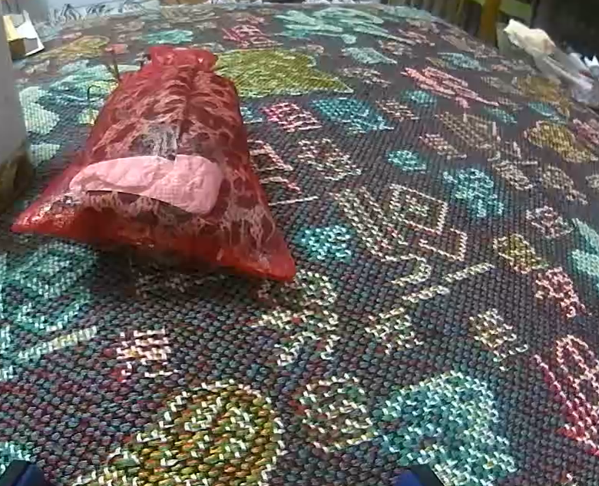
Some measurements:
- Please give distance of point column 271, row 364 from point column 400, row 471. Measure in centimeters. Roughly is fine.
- 5 cm
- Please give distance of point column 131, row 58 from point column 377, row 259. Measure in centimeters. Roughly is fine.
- 24 cm
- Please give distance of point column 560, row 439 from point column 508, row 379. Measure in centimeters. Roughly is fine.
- 3 cm
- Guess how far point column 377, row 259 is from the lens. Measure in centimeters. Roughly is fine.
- 17 cm
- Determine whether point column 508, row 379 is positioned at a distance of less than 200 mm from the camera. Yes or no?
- yes
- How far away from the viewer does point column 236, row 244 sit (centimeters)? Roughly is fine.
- 14 cm
